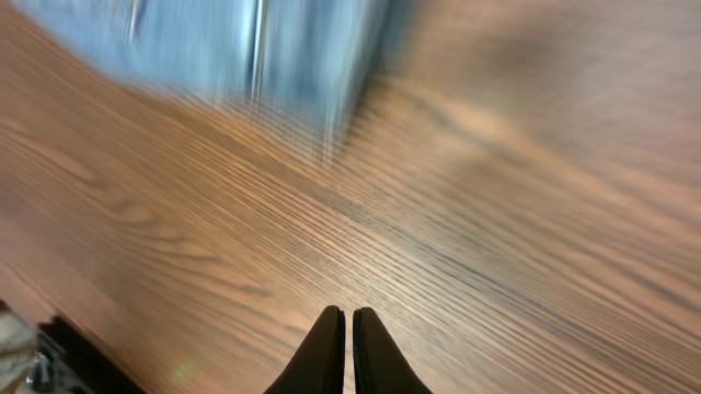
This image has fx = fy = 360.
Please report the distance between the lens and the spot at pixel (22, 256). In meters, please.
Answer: I'd say 0.399 m.
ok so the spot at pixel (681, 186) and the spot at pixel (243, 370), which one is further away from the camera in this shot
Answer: The spot at pixel (243, 370), it's more distant.
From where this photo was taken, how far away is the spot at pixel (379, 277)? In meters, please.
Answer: The spot at pixel (379, 277) sits about 0.206 m away.
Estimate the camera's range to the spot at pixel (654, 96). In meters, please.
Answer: Around 0.134 m.
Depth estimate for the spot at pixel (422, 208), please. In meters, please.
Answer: About 0.185 m from the camera.
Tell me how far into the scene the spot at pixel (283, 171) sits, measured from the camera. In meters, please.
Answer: 0.216 m, roughly.
